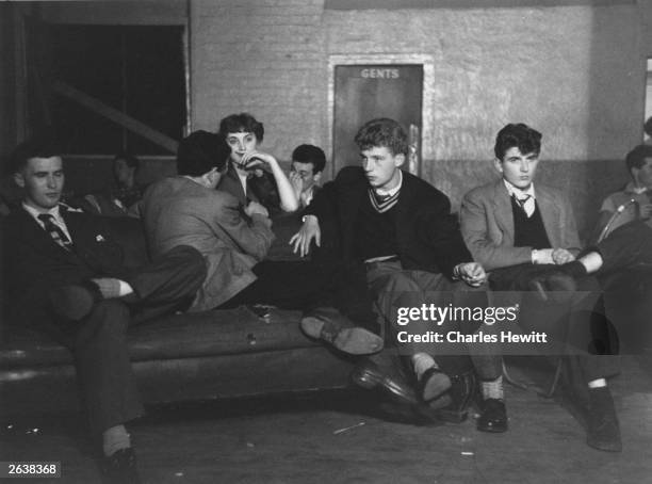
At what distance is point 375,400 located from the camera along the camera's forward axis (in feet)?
15.9

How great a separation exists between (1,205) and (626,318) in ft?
12.7

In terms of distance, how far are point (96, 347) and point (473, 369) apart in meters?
1.93

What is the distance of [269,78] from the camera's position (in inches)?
349

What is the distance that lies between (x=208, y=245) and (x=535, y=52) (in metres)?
5.49

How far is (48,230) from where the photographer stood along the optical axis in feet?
14.2

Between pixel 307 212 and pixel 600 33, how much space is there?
5.13 metres

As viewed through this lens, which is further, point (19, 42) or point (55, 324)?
point (19, 42)

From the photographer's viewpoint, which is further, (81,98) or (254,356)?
(81,98)

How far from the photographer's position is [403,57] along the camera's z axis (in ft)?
29.1

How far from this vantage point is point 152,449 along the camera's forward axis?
4105mm

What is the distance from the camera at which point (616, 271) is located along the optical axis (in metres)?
5.25

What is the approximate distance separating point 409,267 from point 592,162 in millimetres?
4886

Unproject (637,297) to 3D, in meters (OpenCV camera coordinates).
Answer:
(1.94, 0.35, 5.49)

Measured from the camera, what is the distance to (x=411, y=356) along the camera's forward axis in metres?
4.36

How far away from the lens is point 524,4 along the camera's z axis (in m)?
8.83

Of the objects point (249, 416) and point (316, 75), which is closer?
point (249, 416)

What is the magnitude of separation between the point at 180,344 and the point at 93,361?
0.56 meters

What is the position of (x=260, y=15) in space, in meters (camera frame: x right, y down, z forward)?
(-0.65, -2.26, 8.81)

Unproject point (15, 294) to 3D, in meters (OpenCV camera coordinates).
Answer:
(-1.46, 0.25, 4.14)

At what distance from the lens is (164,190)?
4.55m
